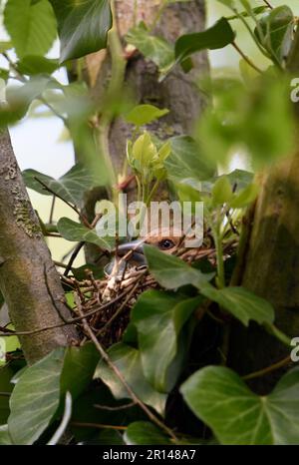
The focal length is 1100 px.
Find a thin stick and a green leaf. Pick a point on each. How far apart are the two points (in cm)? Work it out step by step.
Thin stick: at (121, 375), depth: about 92.3 cm
Green leaf: at (163, 339), depth: about 88.0 cm
Offset in the image plane: about 4.9 cm
Depth offset = 92.3 - 88.0 = 4.3 cm
Distance = sqrt(offset in the image plane^2 + depth offset^2) = sqrt(4.9^2 + 4.3^2) = 6.5 cm
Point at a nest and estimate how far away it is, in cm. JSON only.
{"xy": [121, 294], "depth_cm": 101.5}
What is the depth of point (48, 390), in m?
0.948
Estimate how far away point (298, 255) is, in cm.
89.0
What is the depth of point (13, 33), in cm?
135.6
